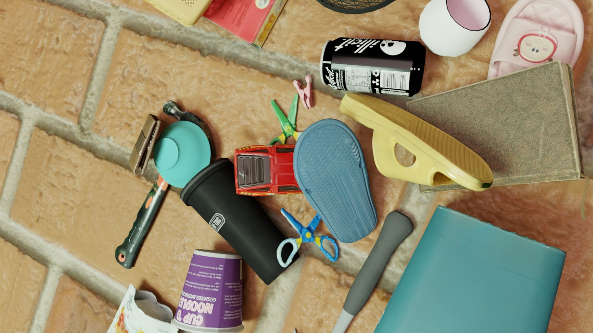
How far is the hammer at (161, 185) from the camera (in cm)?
81.1
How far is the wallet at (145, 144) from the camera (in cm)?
75.8
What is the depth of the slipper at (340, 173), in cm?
63.8
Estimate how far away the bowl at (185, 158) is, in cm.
75.0
